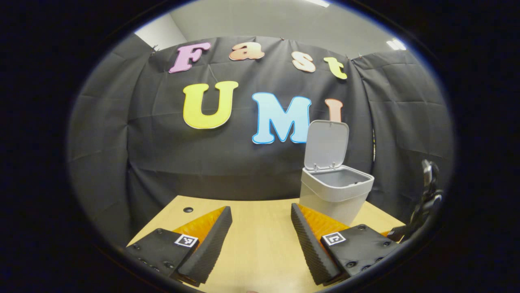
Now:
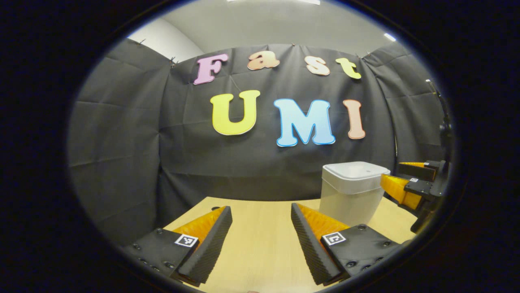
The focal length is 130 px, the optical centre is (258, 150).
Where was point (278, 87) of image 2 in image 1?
[259, 80]
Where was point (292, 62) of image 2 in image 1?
[278, 55]
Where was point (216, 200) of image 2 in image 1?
[188, 200]
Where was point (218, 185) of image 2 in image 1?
[188, 183]
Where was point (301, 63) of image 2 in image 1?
[287, 58]
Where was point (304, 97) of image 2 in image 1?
[285, 93]
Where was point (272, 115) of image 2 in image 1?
[249, 110]
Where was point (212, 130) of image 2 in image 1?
[182, 123]
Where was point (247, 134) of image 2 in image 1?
[220, 128]
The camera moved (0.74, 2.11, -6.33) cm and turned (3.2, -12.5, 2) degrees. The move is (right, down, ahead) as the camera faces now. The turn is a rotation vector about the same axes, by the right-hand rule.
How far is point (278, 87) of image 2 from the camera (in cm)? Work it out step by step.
In image 1: (259, 80)
Lens distortion: too large to triangulate
Depth by eye ≈ 79.9 cm
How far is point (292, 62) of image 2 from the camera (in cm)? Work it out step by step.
In image 1: (278, 55)
Lens distortion: too large to triangulate
Depth by eye ≈ 77.7 cm
